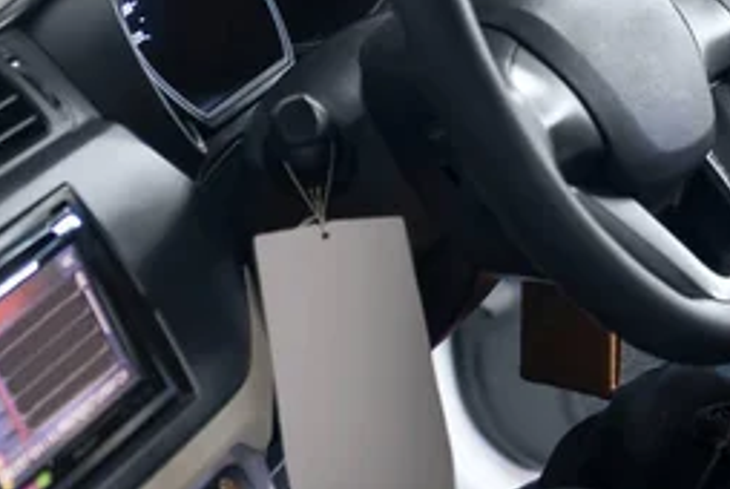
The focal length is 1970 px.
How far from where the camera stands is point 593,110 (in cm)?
102

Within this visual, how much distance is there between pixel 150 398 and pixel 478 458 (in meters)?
0.77

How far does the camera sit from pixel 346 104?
42.5 inches

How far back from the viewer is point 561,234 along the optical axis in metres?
0.94

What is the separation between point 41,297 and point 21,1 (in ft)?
0.55

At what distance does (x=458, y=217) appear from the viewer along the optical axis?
1.06 meters

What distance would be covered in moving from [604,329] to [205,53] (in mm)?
319

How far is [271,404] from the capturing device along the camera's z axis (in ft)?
3.60

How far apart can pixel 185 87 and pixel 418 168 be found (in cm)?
23

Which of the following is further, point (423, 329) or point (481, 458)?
point (481, 458)

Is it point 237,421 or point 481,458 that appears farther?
point 481,458

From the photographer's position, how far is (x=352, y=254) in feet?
3.42

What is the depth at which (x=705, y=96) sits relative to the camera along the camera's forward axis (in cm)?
108

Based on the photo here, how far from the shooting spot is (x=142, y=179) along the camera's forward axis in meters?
1.06

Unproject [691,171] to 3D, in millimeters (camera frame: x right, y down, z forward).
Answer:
(180, -40, 1084)

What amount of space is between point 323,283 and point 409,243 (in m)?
0.06

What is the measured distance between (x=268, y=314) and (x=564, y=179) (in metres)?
0.18

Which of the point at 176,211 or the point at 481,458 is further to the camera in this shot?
the point at 481,458

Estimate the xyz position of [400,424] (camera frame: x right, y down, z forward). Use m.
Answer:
(0.02, 0.10, 1.05)

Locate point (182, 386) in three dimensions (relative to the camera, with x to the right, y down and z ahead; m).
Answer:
(-0.10, 0.08, 1.05)

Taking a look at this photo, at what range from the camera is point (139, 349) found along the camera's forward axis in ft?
3.42
